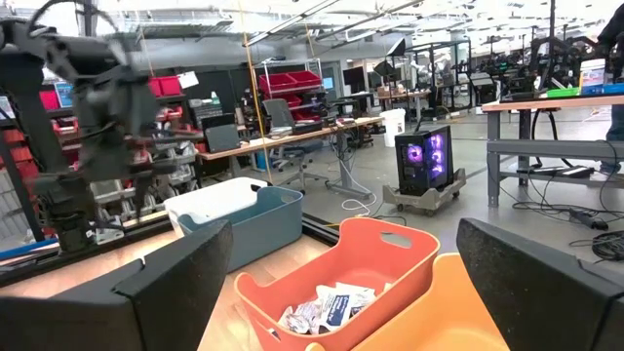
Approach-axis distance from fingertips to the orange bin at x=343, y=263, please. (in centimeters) 27.5 cm
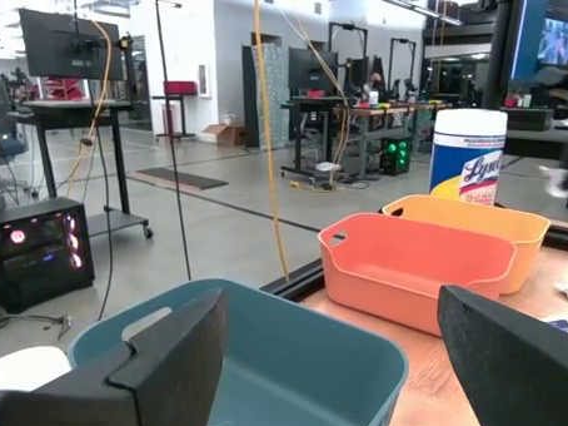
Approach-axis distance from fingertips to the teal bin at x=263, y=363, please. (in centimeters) 19.1 cm
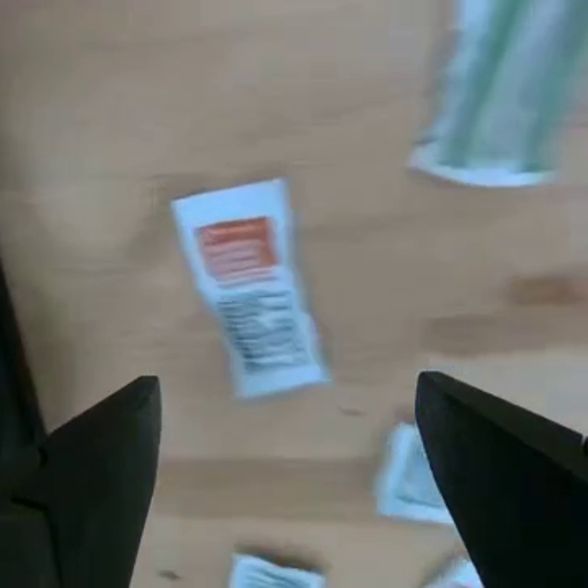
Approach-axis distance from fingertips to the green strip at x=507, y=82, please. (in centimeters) 3.6 cm
